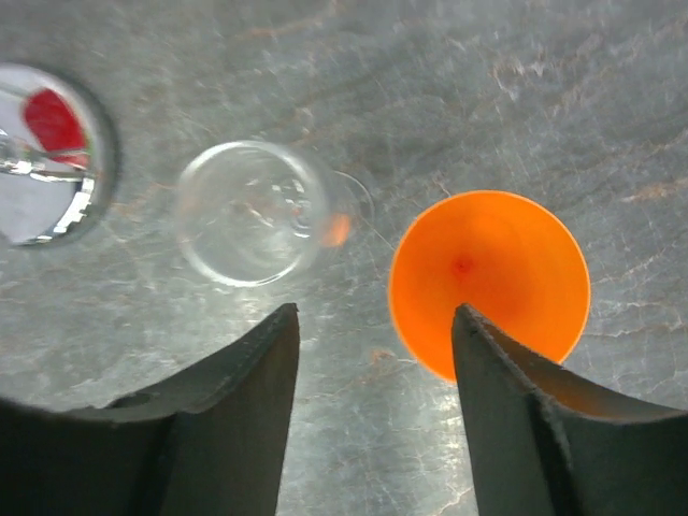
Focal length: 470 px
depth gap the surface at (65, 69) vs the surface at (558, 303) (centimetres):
20
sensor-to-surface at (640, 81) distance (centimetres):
32
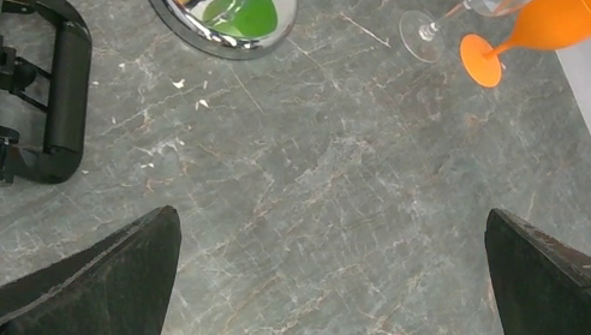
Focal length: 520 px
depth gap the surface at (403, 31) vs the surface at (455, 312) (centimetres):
8
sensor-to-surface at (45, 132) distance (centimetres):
36
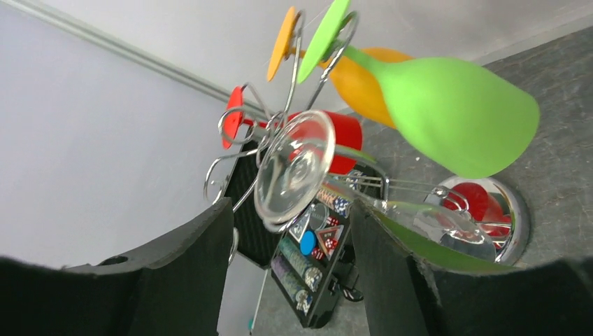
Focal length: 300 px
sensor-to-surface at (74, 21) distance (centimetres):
72
